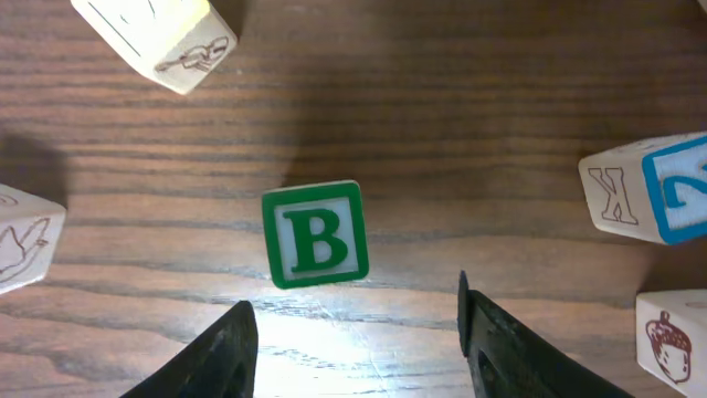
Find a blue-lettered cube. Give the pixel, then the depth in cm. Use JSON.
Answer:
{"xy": [652, 189], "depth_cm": 10.9}

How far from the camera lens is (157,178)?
5.36 inches

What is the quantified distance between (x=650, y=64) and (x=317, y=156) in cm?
13.3

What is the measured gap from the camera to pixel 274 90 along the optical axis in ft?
0.443

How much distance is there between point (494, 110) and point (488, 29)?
0.100 ft

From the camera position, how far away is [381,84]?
0.136 meters

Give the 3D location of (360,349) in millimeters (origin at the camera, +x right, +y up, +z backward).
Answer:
(4, -61, -142)

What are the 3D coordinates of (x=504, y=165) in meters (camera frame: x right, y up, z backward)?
(0.060, 0.012, -0.139)

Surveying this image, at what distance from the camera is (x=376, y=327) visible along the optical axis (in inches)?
5.58

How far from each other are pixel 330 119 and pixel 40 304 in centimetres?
13.4

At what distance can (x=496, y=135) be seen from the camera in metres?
0.138

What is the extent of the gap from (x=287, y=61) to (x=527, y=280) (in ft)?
0.414

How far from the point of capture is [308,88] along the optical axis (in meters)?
0.135

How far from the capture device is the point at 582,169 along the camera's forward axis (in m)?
0.137

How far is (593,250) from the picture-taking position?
141mm
